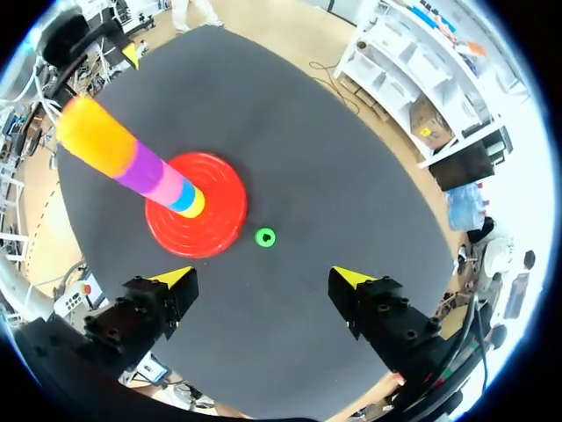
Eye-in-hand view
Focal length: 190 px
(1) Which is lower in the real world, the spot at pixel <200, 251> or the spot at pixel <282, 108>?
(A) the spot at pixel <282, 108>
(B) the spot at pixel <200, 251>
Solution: A
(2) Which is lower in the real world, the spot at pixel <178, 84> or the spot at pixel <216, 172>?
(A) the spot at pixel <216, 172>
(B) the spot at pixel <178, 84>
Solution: B
